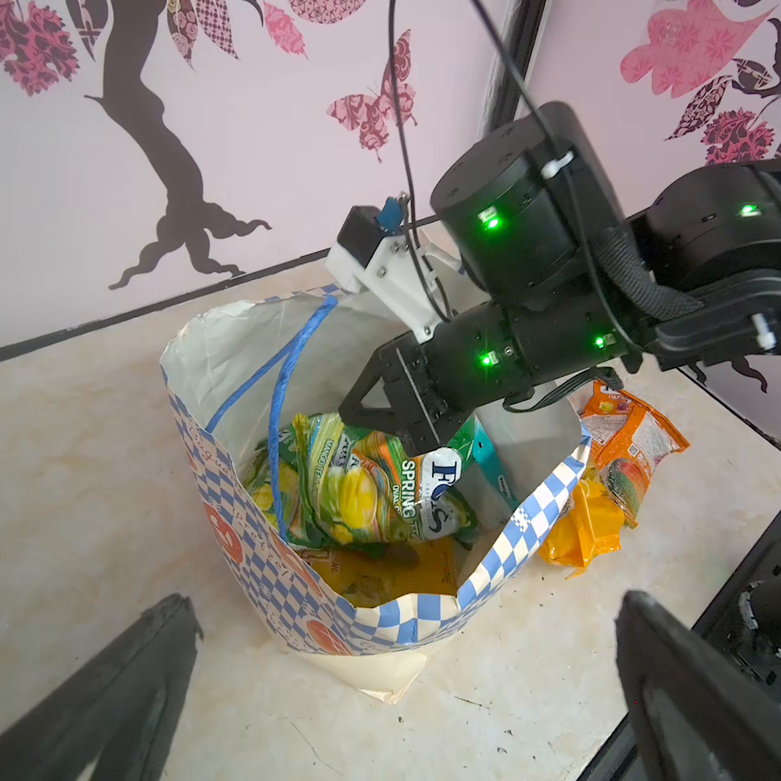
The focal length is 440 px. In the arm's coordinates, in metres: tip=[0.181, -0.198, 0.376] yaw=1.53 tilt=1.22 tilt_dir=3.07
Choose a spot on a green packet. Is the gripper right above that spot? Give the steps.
Green packet: at (378, 494)
Where the gripper would land: (353, 758)
Offset right in the image ≈ 0.007 m
Offset up in the image ≈ 0.151 m
Image right, in the arm's axes = (cos(yaw), sin(yaw)) = (cos(1.53), sin(1.53)) = (0.041, 0.999)
Image up, in the arm's axes = (-sin(yaw), cos(yaw)) = (-0.999, 0.041)
Move = offset right × image right + offset up × image up = 0.007 × (0.041, 0.999) + 0.151 × (-0.999, 0.041) = (-0.151, 0.013) m
New position = tip + move = (0.181, -0.198) + (-0.151, 0.013) = (0.030, -0.185) m
Length of the move = √((-0.151)² + 0.013²) = 0.152 m
Lined up (within 0.02 m)? 0.152 ≥ 0.02, so no
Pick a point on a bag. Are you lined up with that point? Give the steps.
Bag: at (226, 343)
Where the gripper would land: (353, 758)
Offset right in the image ≈ -0.111 m
Offset up in the image ≈ 0.205 m
Image right, in the arm's axes = (cos(yaw), sin(yaw)) = (cos(1.53), sin(1.53)) = (0.041, 0.999)
Image up, in the arm's axes = (-sin(yaw), cos(yaw)) = (-0.999, 0.041)
Move = offset right × image right + offset up × image up = -0.111 × (0.041, 0.999) + 0.205 × (-0.999, 0.041) = (-0.209, -0.102) m
New position = tip + move = (0.181, -0.198) + (-0.209, -0.102) = (-0.028, -0.300) m
Length of the move = √((-0.209)² + (-0.102)²) = 0.233 m
Lined up (within 0.02 m)? 0.233 ≥ 0.02, so no
